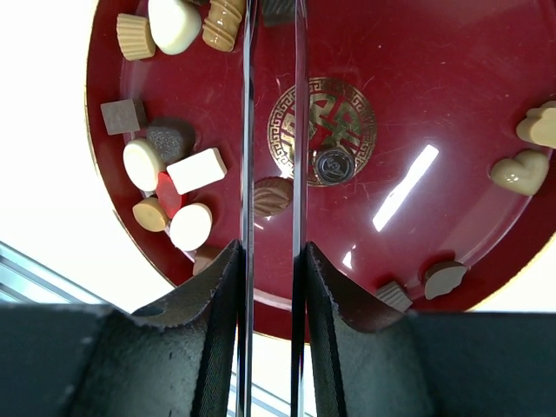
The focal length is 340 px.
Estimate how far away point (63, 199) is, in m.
0.272
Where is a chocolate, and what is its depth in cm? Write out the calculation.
Position in the image: (124, 116)
Endpoints: (104, 119), (144, 113)
Size in pixels = sqrt((144 - 104)^2 + (119 - 113)^2) = 40 px
True size ≈ 2.6 cm
Depth = focal length * true size / size in pixels = 340 * 2.6 / 40 = 22.1 cm
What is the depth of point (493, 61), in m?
0.192
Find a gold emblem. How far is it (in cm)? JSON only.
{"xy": [342, 121], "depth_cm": 21.5}
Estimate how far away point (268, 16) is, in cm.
19.7
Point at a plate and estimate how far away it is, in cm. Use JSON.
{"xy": [426, 84], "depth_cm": 20.1}
